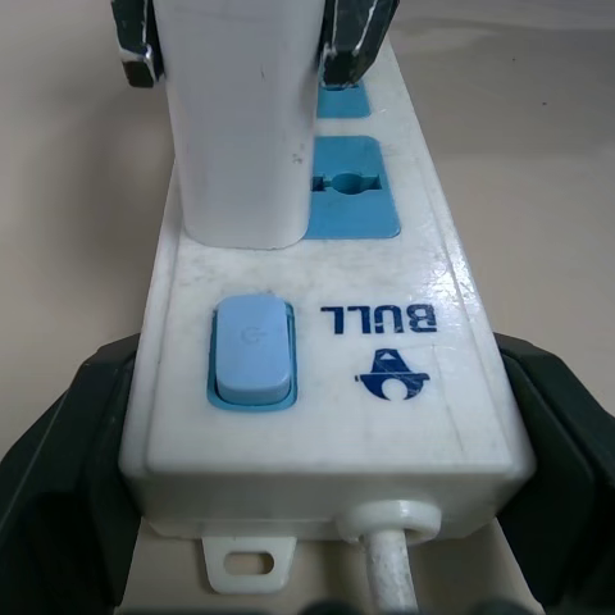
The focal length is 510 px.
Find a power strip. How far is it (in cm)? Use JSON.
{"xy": [359, 372], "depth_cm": 7.5}
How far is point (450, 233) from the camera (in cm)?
9.5
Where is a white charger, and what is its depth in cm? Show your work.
Pixel: (236, 128)
Edges: (172, 124), (313, 124)
Size in the image = 313 − 172 = 141 px
Real size ≈ 2.2 cm
Depth = focal length × real size ÷ size in the image = 510 × 2.2 ÷ 141 = 8.0 cm
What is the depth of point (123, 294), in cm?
12.4
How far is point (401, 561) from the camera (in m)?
0.071
